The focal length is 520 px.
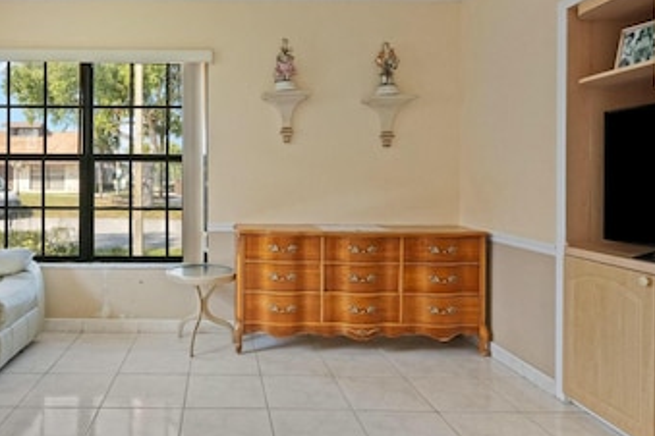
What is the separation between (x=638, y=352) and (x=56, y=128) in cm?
360

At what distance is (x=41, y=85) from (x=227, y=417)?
8.96 feet

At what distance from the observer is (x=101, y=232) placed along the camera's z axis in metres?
3.69

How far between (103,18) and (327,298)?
8.20 feet

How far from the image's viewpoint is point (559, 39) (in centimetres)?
282

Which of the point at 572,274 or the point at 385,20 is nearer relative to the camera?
the point at 572,274

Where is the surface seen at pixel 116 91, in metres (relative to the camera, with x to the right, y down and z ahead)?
(-1.59, -0.96, 3.63)

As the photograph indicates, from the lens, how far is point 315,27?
3.75 m

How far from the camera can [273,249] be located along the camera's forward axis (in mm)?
3350

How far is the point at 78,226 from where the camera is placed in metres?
3.64

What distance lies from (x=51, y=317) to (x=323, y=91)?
8.45ft

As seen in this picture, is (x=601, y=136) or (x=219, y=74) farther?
(x=219, y=74)

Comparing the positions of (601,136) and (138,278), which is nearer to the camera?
(601,136)

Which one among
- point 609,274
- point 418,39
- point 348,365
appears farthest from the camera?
point 418,39

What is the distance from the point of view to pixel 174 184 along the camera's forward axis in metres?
3.78

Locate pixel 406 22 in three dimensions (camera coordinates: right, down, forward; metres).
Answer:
(0.54, -1.43, 3.88)

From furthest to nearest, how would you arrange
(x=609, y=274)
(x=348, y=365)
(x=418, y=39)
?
(x=418, y=39)
(x=348, y=365)
(x=609, y=274)

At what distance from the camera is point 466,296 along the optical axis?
360cm

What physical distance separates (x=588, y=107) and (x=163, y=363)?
264cm

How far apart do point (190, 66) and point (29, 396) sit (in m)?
2.37

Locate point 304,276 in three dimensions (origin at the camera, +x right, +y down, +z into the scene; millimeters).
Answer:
(-176, 371, 3419)

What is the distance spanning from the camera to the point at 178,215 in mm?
3812

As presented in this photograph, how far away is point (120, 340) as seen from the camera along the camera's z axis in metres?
3.43
